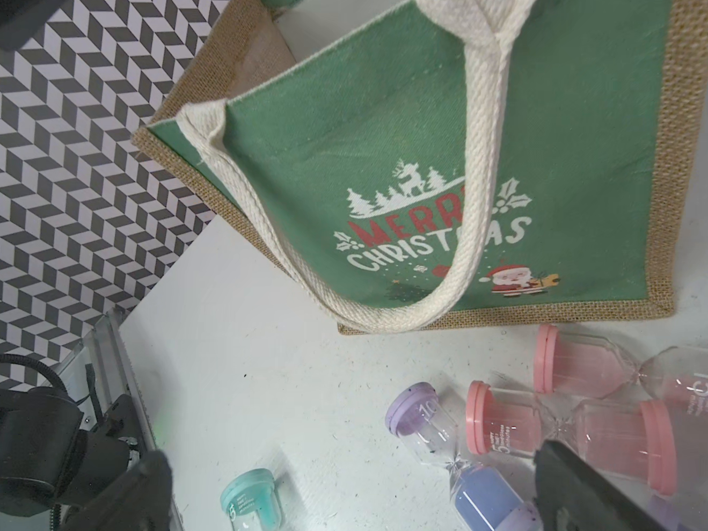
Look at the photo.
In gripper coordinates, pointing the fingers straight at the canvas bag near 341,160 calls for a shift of 4 mm right and 54 mm up.
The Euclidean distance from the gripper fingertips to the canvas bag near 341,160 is 117 mm.
